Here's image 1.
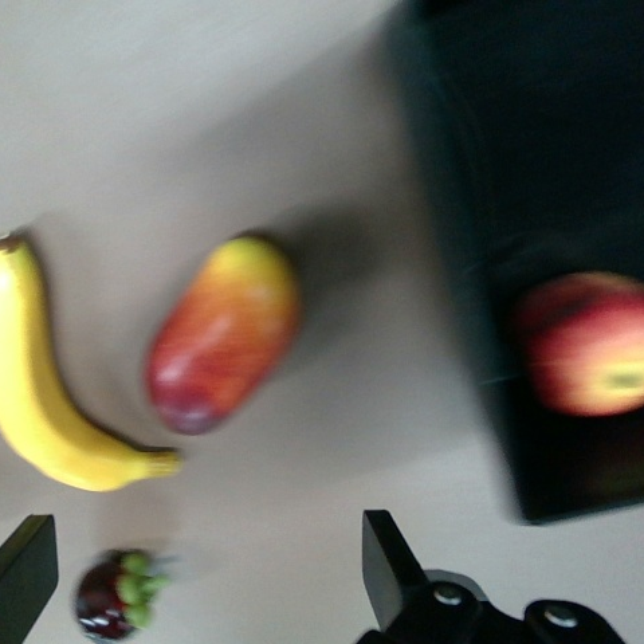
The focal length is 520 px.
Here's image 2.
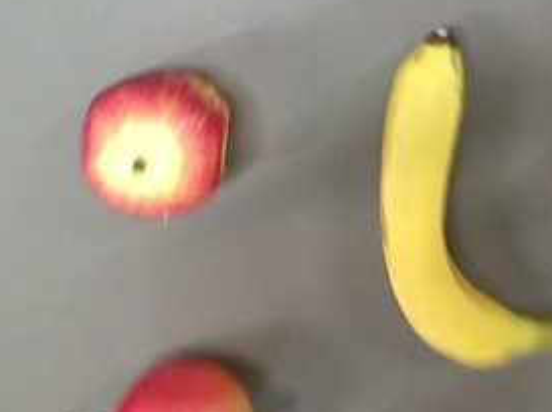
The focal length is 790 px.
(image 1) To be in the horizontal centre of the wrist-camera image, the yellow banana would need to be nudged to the right.
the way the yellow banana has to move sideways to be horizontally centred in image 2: left.
